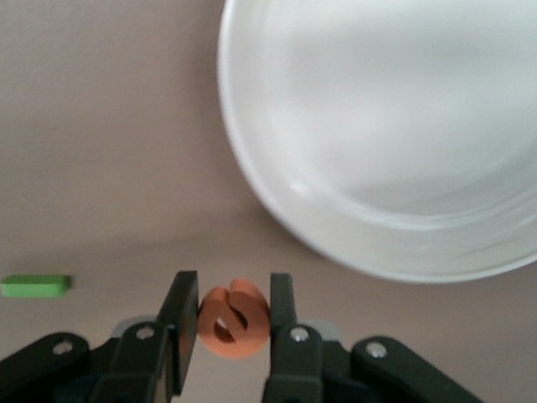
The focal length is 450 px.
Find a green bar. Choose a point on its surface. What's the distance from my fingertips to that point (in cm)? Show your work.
Where the fingertips would meet: pixel (235, 300), depth: about 16.4 cm
Green bar: pixel (18, 285), depth: about 22.9 cm
Forward = object depth - fingertip depth = 22.9 - 16.4 = 6.5 cm
Right of the fingertips: about -11.6 cm
Down from the fingertips: about 1.7 cm
Straight-line distance = sqrt(forward^2 + right^2 + down^2) = sqrt(6.5^2 + (-11.6)^2 + 1.7^2) = 13.4 cm
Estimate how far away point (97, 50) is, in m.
0.204
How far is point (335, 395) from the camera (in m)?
0.106
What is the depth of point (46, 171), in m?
0.219
